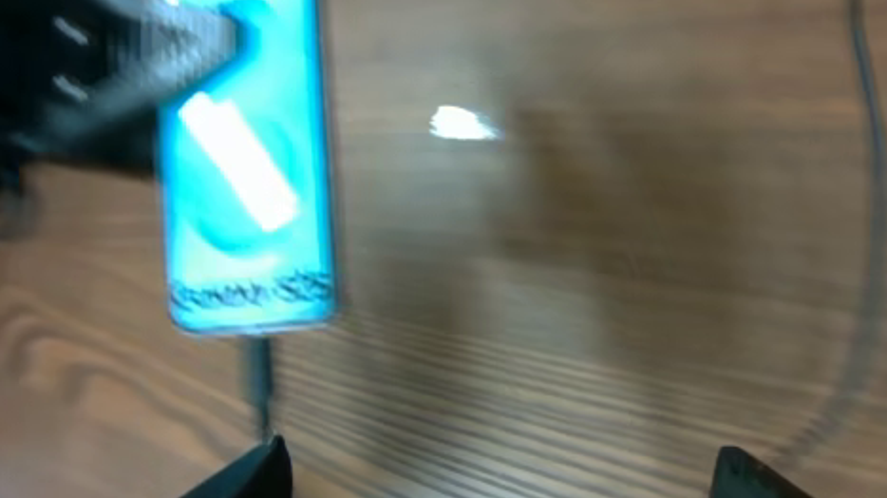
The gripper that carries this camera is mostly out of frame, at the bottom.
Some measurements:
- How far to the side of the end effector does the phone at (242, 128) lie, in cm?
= left 8.9
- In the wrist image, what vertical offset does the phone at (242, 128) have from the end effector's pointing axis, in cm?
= up 2.1
